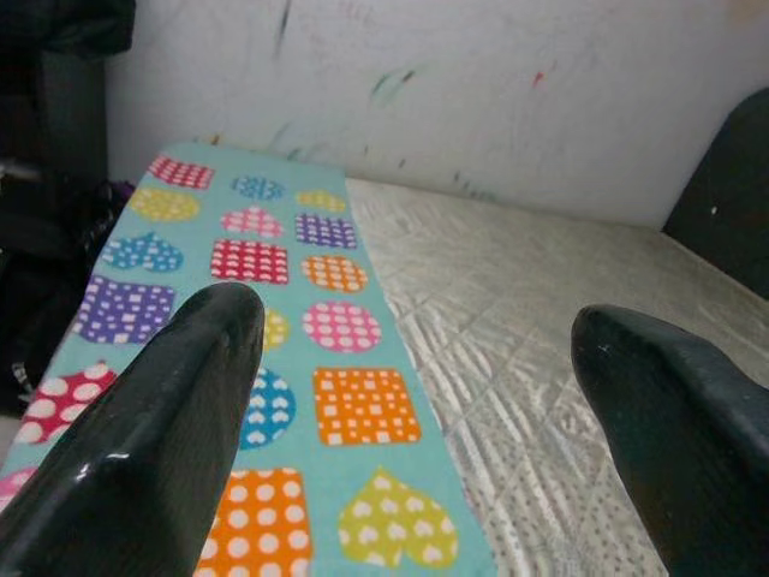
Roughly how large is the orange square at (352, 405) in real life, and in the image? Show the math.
Physical size ~ 13.3 cm
Edge pixels: (316, 407), (411, 403)
Size in the image = sqrt((411 - 316)**2 + (407 - 403)**2) = 95 px
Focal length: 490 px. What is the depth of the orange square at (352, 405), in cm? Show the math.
Distance = focal length * physical size / size in the image = 490 * 13.3 / 95 = 68.6 cm
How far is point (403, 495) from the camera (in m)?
0.555
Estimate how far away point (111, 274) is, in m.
0.757
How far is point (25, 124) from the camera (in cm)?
90.2
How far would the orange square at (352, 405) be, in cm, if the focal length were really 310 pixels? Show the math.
Distance = focal length * physical size / size in the image = 310 * 13.3 / 95 = 43.4 cm
